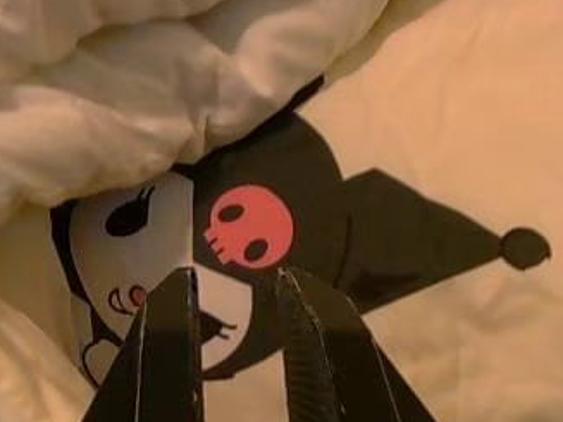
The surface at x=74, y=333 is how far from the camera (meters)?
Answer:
It's roughly 0.320 meters from the lens.
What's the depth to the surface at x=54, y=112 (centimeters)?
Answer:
25.3 centimeters from the camera.
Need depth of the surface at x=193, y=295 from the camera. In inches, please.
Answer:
It's 4.0 inches away.
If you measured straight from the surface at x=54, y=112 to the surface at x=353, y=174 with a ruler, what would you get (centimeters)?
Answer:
It's about 14.4 centimeters.
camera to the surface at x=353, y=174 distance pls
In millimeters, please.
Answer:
About 335 millimeters from the camera.
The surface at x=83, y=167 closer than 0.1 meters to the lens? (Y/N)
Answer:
N
